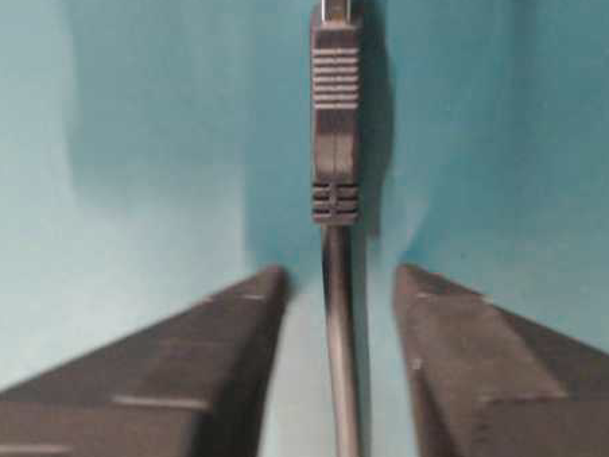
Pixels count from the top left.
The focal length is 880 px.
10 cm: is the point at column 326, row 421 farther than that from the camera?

Yep.

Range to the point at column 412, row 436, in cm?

17.6 cm.

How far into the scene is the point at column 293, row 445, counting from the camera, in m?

0.178 m.

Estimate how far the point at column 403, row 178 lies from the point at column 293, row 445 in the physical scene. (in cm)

6.3 cm.

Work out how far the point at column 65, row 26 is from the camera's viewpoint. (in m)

0.143 m.

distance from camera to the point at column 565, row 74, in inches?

5.6 in.

